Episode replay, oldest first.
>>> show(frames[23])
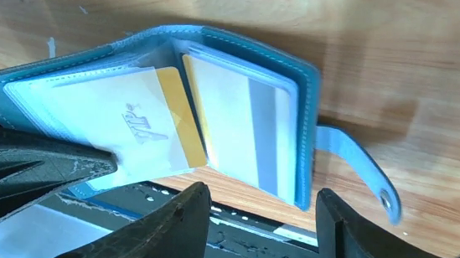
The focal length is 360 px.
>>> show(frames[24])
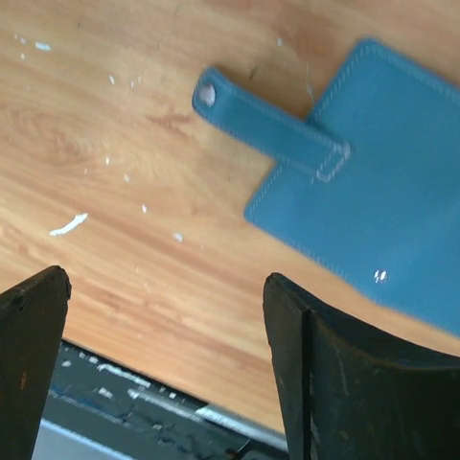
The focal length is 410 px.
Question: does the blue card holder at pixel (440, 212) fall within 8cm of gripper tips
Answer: No

